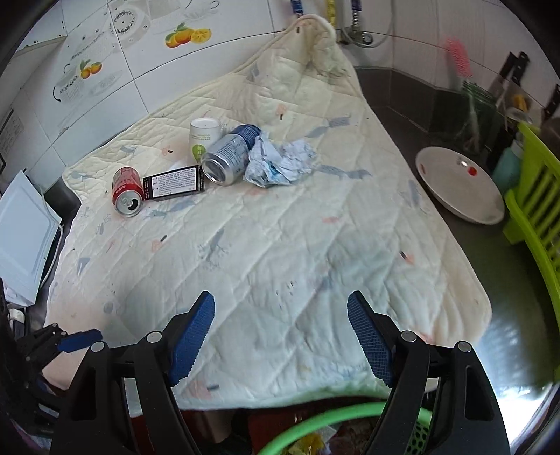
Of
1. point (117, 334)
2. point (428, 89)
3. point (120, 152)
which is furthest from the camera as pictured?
point (120, 152)

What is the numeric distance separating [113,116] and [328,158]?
513 millimetres

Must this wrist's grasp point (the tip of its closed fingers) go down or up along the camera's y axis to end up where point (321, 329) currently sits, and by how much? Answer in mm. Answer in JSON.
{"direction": "down", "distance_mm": 51}

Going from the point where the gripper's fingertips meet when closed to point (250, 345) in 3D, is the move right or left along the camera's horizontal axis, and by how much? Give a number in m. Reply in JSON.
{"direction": "left", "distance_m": 0.030}

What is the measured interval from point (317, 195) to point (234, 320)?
0.194m

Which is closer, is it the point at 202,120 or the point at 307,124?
the point at 202,120

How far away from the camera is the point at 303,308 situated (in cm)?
20.7

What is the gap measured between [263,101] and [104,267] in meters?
0.403

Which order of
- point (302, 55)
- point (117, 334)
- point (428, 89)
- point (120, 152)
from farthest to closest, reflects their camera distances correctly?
point (120, 152)
point (428, 89)
point (302, 55)
point (117, 334)

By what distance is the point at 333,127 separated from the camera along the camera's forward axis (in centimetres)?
34.3

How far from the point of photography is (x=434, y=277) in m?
0.196

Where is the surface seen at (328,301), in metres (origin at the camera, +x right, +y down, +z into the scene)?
(0.049, 0.063, 0.207)

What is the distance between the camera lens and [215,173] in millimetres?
308

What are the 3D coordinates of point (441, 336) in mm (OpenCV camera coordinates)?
(165, 101, 157)

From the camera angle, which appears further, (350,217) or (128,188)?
(128,188)

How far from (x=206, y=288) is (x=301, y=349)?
5.01 inches

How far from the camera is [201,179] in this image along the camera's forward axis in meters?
0.322

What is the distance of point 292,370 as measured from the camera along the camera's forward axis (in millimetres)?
174

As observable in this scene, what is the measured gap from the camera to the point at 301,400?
17.0cm

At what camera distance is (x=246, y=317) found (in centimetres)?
21.0

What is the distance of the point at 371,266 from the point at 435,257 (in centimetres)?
8.6

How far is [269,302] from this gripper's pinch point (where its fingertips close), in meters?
0.093

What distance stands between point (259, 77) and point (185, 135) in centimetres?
21.0

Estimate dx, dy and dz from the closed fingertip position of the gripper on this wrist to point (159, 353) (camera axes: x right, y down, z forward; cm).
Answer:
(-4.6, 0.7, -6.6)

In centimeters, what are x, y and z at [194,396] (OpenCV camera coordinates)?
(-8.9, 16.7, 16.8)

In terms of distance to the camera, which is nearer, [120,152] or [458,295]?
[458,295]

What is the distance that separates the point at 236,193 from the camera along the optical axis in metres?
0.320
